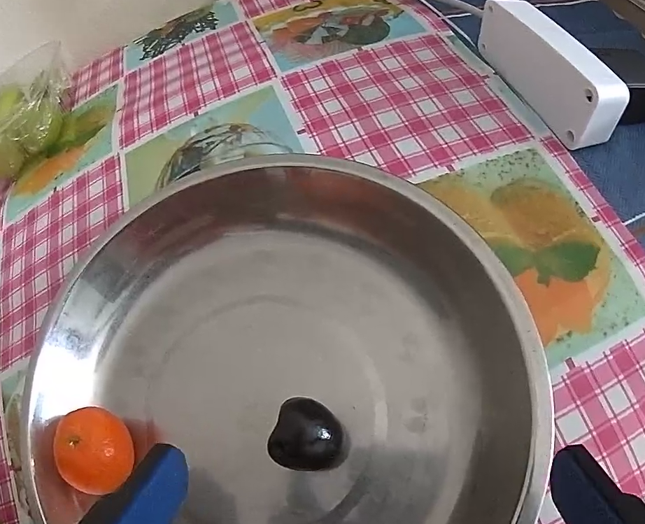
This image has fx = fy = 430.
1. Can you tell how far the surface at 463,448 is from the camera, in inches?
Roughly 6.0 in from the viewpoint.
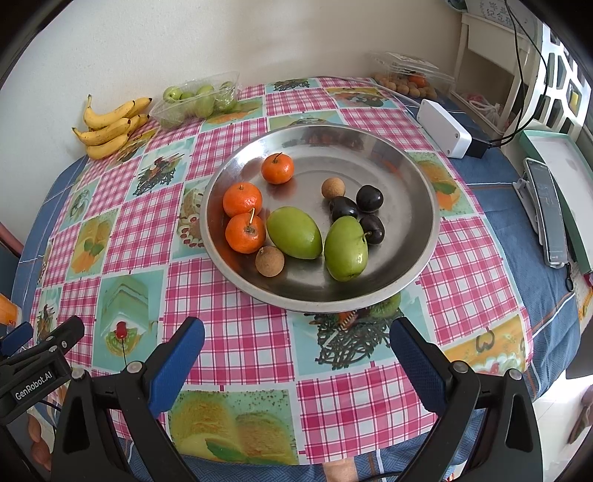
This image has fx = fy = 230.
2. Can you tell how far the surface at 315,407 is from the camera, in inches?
Roughly 5.8 in from the viewpoint.
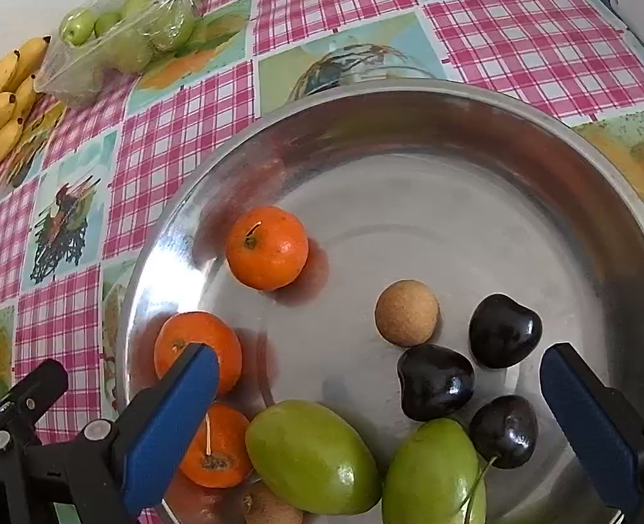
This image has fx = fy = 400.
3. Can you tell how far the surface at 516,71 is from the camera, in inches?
Roughly 7.3 in from the viewpoint.
